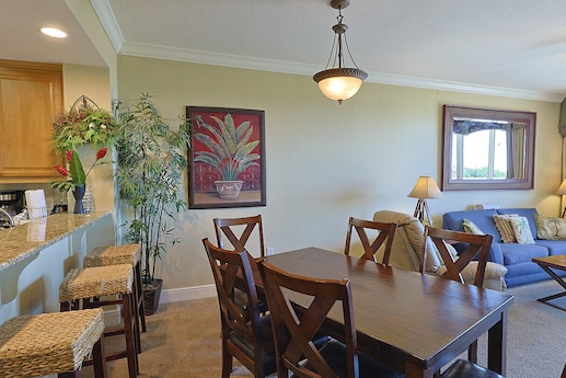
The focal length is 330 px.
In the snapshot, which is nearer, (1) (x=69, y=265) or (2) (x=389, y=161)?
(1) (x=69, y=265)

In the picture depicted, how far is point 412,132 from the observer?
4411 millimetres

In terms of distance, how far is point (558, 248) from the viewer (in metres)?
3.90

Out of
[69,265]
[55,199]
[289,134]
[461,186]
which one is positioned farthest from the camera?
[461,186]

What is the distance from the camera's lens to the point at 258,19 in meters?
2.70

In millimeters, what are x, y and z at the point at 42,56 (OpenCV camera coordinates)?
(-1884, -1041, 2652)

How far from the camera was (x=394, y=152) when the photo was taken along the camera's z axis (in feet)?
14.3

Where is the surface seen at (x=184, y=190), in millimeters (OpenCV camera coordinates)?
(-1034, 11, 3507)

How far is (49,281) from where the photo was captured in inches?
88.6

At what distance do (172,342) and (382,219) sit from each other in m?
2.37

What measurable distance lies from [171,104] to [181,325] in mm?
2159

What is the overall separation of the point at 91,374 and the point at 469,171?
198 inches

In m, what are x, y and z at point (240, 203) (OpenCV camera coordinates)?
(-0.47, 0.16, 3.66)

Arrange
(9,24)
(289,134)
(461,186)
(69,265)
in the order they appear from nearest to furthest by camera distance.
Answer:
(9,24) < (69,265) < (289,134) < (461,186)

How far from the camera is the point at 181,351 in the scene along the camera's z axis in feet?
8.31

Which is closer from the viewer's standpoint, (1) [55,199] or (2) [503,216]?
(1) [55,199]

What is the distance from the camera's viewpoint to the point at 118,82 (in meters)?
3.26

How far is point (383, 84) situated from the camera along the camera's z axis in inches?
167

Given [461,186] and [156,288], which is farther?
[461,186]

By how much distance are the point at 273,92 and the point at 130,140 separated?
1.60 metres

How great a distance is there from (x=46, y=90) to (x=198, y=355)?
2.51m

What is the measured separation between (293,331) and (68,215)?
6.64 ft

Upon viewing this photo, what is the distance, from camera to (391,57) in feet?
11.7
